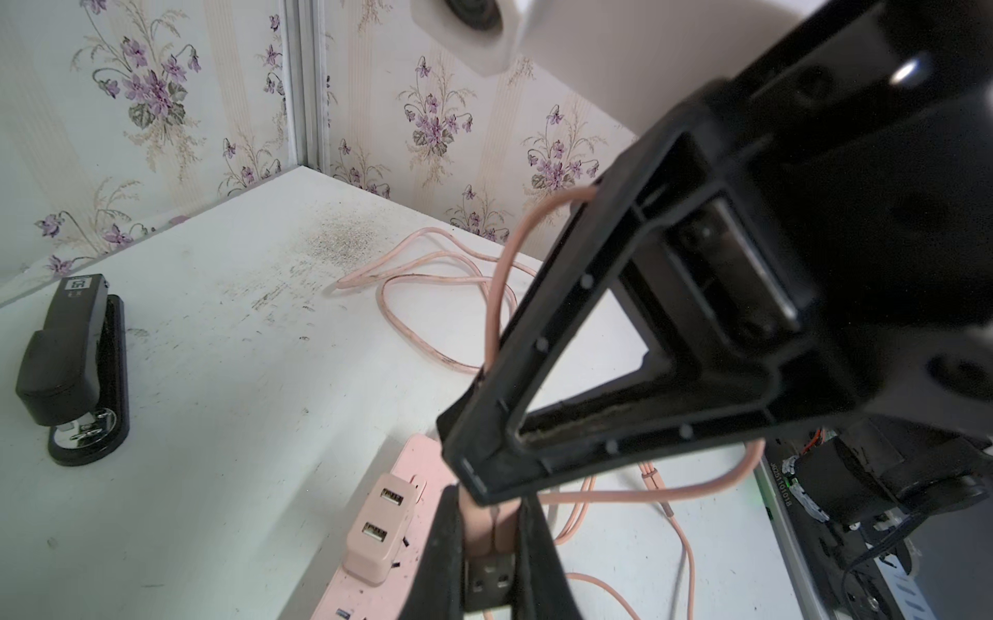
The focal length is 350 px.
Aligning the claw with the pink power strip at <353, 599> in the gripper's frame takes 7.8 centimeters left and 14.0 centimeters down.
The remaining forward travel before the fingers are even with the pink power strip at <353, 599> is 4.3 centimeters.
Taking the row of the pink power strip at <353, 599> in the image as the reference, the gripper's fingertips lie above it.
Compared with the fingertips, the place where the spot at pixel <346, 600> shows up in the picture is lower.
